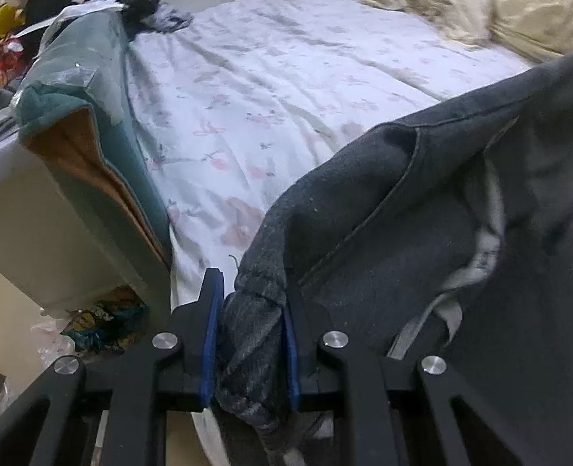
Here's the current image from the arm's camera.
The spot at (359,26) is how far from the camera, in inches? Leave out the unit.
29.5
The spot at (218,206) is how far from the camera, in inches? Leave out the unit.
13.2
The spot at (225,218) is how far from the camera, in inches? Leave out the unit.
13.1
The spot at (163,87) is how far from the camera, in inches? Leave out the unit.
20.8
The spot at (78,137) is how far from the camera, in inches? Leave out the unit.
7.5
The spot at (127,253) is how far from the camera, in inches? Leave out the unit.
12.3
